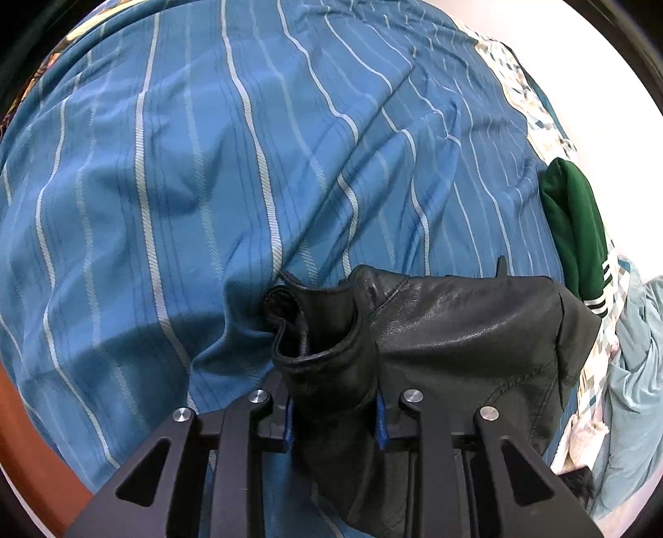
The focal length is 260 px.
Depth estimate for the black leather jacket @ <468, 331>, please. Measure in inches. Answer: roughly 5.1 inches
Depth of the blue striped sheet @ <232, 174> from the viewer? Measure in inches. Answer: roughly 5.0 inches
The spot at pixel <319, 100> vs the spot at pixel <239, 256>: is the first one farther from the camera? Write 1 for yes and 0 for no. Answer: 1
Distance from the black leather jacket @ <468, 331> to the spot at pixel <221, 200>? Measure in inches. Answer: roughly 6.2 inches
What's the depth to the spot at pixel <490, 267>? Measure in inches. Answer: roughly 8.1 inches
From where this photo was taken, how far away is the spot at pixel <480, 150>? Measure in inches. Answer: roughly 9.5 inches
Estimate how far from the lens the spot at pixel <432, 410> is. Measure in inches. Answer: roughly 2.7 inches
